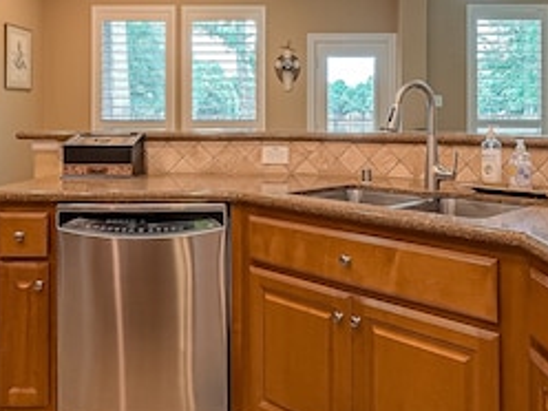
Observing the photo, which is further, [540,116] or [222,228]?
[540,116]

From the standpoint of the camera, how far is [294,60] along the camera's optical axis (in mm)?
5637

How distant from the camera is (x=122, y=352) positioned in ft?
6.87

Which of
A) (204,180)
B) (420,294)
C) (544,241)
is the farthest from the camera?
(204,180)

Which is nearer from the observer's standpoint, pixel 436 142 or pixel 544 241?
pixel 544 241

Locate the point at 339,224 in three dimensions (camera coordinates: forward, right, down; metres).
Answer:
(1.71, 0.20, 0.04)

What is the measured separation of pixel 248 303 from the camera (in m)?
2.03

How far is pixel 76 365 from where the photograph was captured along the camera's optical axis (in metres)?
2.13

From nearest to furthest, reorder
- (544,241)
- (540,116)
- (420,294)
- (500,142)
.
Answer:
(544,241)
(420,294)
(500,142)
(540,116)

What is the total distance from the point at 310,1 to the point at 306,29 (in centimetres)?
30

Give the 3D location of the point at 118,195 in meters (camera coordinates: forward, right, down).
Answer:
(2.02, -0.54, -0.05)

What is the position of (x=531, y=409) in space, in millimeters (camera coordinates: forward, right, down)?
(1365, 587, 449)

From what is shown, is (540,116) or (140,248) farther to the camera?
(540,116)

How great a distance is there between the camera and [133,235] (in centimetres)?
199

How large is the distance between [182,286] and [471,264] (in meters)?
1.01

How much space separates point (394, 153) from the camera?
2.33 meters

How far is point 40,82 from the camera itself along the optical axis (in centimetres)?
564

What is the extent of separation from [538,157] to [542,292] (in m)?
0.82

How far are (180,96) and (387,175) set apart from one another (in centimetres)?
384

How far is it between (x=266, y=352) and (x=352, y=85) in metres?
4.14

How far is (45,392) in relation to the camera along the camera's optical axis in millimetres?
2172

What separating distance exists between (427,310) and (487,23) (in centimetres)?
472

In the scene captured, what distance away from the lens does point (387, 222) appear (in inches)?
61.5
